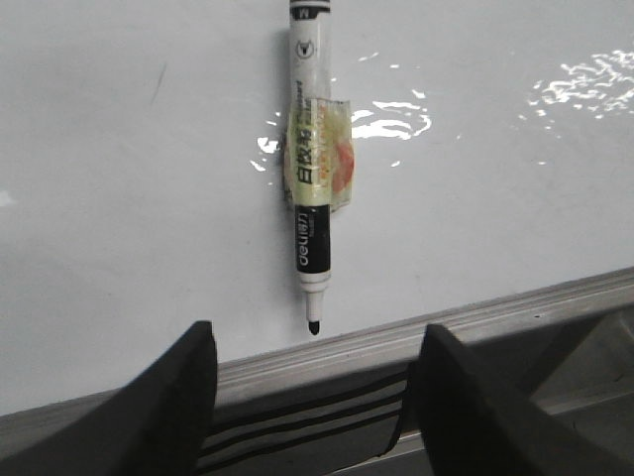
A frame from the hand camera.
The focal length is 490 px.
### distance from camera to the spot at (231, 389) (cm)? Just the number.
22.8

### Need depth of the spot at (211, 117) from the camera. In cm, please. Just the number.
20.2

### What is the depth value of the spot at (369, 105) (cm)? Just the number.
21.2

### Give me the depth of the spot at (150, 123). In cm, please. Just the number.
19.8

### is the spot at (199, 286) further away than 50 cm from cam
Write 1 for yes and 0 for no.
0

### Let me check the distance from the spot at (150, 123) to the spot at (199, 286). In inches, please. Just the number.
2.8

